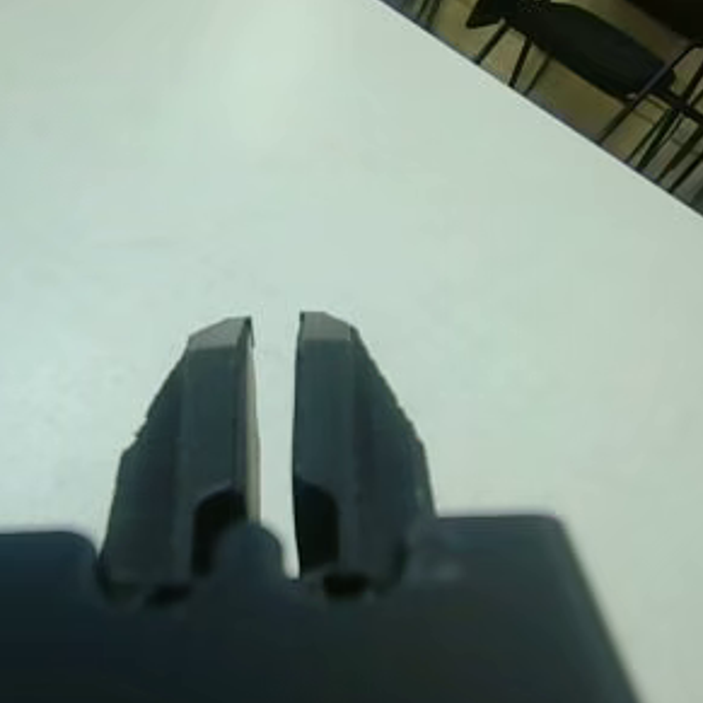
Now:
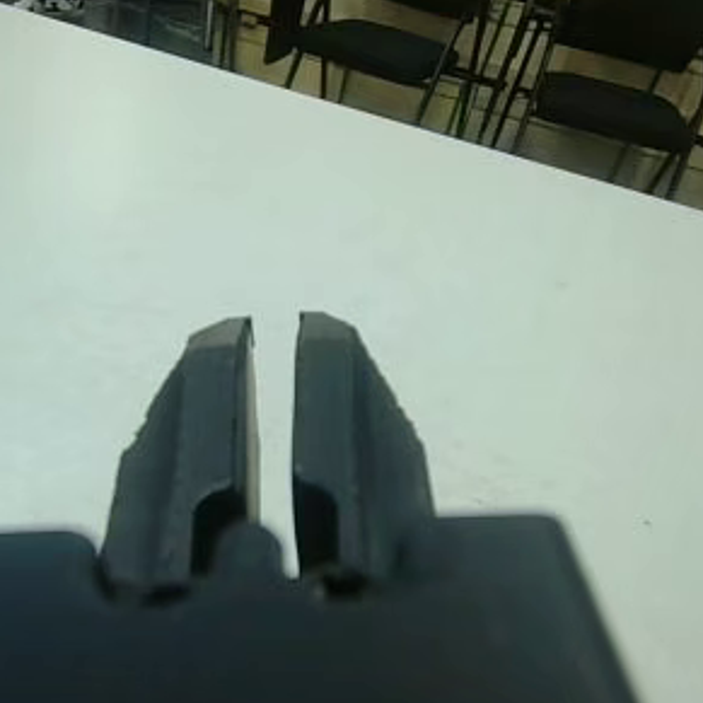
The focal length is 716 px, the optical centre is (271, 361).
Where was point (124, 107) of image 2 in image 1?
[303, 43]
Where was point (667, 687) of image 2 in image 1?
out of view
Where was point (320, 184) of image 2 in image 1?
[481, 192]
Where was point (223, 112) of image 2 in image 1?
[405, 78]
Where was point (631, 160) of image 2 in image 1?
out of view
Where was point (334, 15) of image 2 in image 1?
out of view
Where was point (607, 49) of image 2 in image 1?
out of view
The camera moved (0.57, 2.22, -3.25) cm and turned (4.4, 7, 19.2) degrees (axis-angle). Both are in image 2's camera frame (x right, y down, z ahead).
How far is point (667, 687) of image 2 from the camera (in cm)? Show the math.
In image 1: out of view, so can't triangulate
Estimated depth ≈ 20.4 cm
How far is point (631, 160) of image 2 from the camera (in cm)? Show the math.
In image 1: out of view, so can't triangulate
Estimated depth ≈ 229.0 cm
